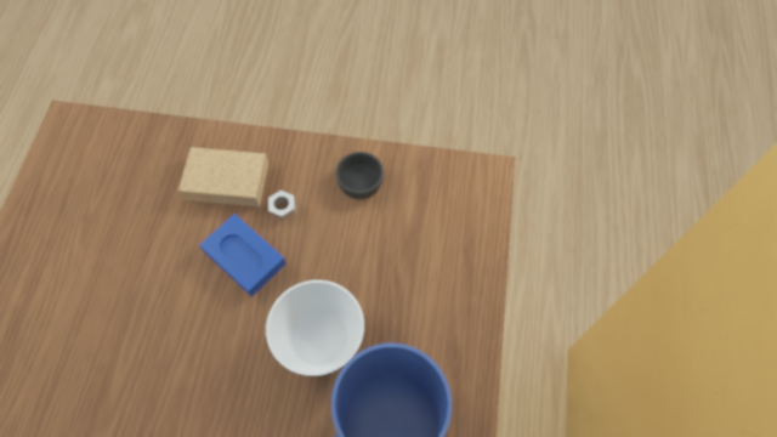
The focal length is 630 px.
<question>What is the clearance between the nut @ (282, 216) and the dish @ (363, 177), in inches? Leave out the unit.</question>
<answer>1.9</answer>
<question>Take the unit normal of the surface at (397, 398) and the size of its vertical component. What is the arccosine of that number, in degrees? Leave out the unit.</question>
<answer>0</answer>
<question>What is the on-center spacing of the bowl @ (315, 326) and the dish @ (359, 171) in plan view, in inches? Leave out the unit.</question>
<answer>7.0</answer>
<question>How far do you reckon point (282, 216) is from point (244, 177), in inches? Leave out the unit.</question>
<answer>2.3</answer>
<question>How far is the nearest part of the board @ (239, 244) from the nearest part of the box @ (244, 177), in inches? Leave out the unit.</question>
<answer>0.7</answer>
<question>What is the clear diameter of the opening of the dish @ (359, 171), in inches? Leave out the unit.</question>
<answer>1.8</answer>
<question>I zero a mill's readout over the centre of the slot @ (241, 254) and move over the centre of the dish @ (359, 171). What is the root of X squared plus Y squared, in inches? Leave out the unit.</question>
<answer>5.8</answer>
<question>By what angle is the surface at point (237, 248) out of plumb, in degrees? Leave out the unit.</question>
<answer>89</answer>
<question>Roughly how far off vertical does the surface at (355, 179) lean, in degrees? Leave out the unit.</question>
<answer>90</answer>
